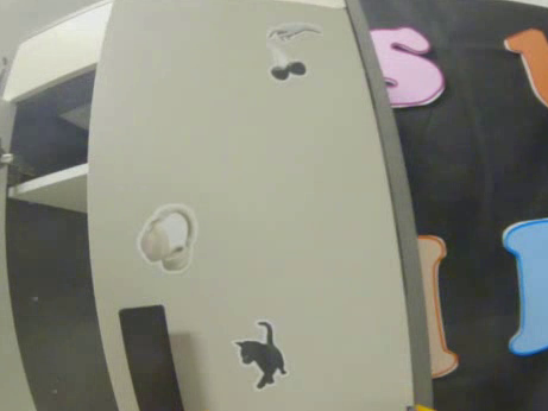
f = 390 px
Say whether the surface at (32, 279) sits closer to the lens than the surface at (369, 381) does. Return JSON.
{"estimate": false}
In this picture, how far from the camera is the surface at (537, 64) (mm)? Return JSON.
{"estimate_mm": 698}
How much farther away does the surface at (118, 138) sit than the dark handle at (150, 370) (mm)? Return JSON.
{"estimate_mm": 36}
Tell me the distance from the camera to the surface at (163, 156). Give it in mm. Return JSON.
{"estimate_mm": 274}
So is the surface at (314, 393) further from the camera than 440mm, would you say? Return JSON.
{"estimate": false}
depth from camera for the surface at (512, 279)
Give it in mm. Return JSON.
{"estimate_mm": 652}
